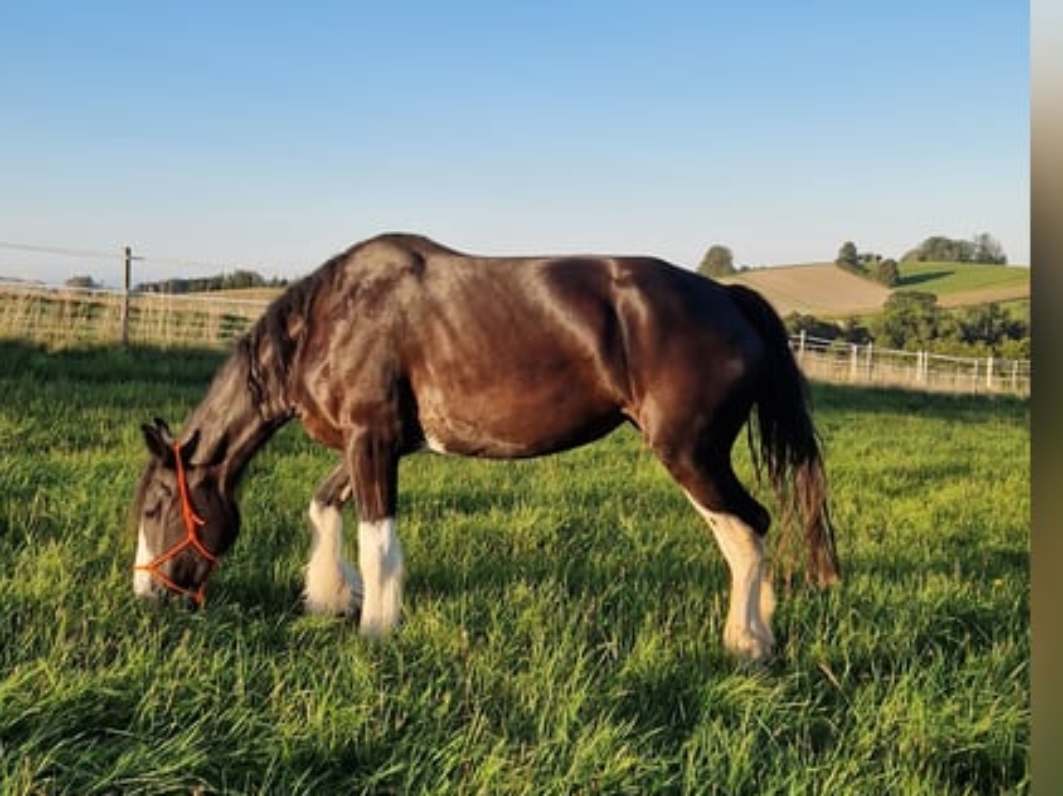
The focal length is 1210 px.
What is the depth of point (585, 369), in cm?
446.5
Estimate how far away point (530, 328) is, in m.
4.480
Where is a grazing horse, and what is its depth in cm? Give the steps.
Pixel: (487, 401)
Edges: (144, 432), (804, 391)
Size in pixels = √((804 − 144)² + (432 − 391)²) = 661 px
Real size ≈ 250.0 cm
Distance = focal length × real size ÷ size in pixels = 1210 × 250.0 ÷ 661 = 457.6 cm
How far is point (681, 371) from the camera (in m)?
4.382
